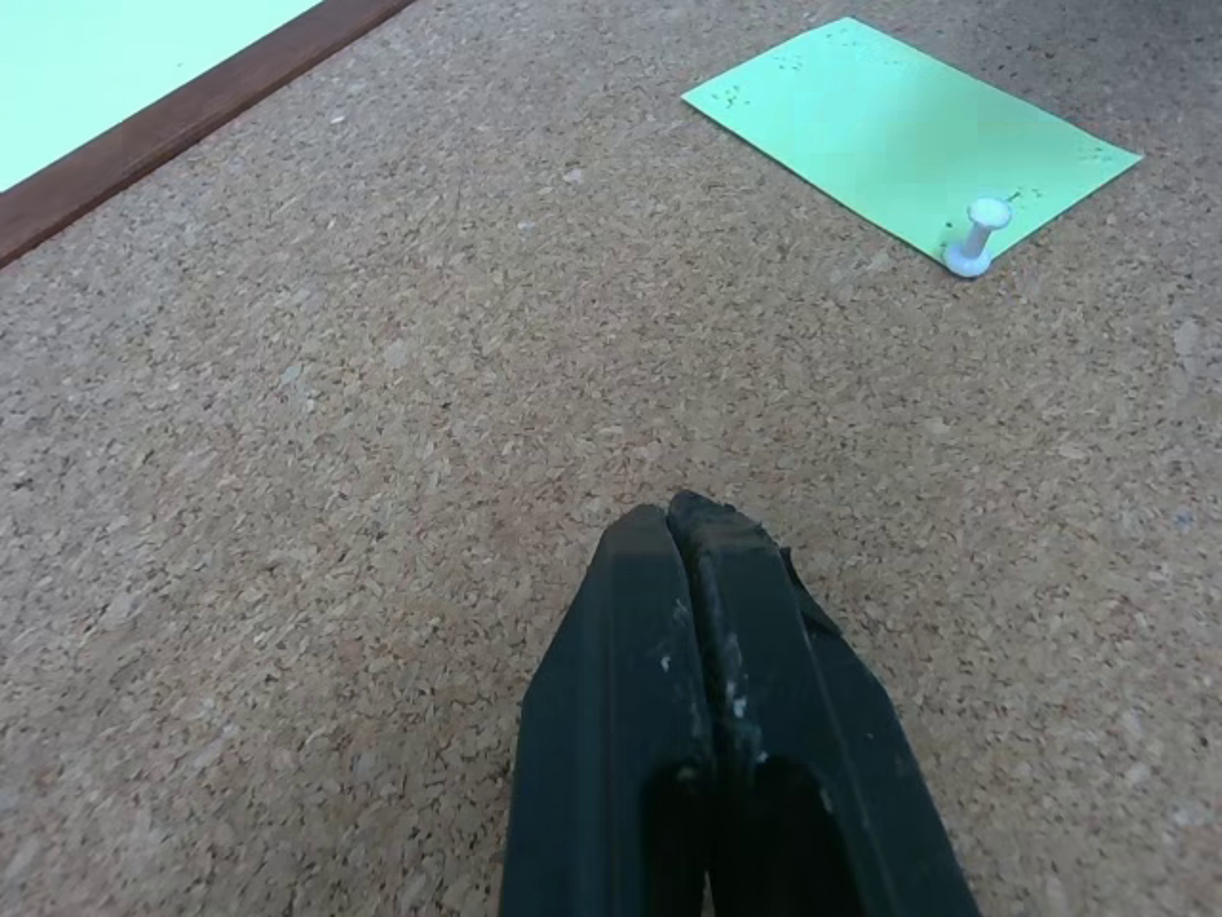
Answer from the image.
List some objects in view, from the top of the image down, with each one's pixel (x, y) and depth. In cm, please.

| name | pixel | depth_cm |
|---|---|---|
| green paper note | [905, 140] | 15.2 |
| brown wooden frame | [42, 205] | 15.2 |
| white push pin | [970, 258] | 12.9 |

